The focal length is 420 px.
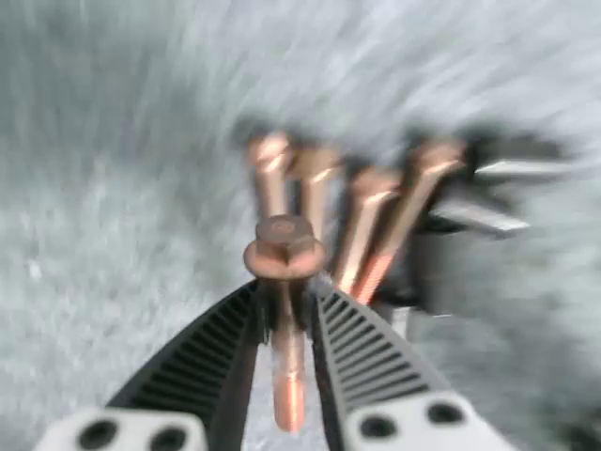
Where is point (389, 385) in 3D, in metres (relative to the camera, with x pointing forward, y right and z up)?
(0.083, 0.017, -0.031)

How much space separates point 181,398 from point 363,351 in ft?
0.129

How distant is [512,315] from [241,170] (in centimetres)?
12.7

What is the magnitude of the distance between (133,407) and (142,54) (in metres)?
0.118

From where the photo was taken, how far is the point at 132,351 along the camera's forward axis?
0.569ft

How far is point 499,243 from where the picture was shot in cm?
17.2

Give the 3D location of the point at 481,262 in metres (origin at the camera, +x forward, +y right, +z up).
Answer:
(0.174, 0.074, -0.015)

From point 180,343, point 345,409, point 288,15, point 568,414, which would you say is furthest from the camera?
point 568,414

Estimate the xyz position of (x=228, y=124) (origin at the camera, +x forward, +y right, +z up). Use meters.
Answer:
(0.155, -0.026, 0.037)

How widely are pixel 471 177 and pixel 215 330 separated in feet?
0.377

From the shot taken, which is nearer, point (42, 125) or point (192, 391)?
point (192, 391)

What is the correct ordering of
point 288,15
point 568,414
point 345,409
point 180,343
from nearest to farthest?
1. point 345,409
2. point 180,343
3. point 288,15
4. point 568,414

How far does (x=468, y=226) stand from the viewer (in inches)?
6.65

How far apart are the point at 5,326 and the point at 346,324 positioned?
0.477 ft

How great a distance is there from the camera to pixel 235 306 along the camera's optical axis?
11.6 cm

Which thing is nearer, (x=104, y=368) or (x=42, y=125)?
(x=42, y=125)

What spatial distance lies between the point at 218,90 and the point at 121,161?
0.044 meters

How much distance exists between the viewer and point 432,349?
0.181m

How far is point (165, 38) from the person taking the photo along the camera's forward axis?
147mm

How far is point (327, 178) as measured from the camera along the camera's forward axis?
0.517ft

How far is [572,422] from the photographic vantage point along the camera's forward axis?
189 millimetres

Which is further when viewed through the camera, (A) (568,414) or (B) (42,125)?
(A) (568,414)

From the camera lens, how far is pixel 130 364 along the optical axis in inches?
6.89
